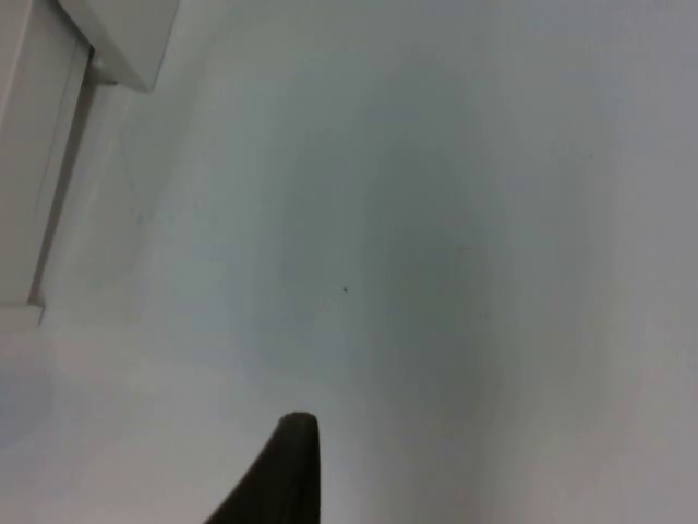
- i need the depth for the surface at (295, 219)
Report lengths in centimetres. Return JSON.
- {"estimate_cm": 34.5}
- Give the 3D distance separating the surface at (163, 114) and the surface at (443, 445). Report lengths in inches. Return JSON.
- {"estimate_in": 8.9}
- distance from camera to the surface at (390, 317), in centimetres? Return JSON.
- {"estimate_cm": 33.5}
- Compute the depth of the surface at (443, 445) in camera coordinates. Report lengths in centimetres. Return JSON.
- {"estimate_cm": 32.4}
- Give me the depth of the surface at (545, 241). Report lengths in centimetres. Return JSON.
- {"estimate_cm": 34.2}
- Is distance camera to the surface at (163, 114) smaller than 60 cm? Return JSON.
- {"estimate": true}
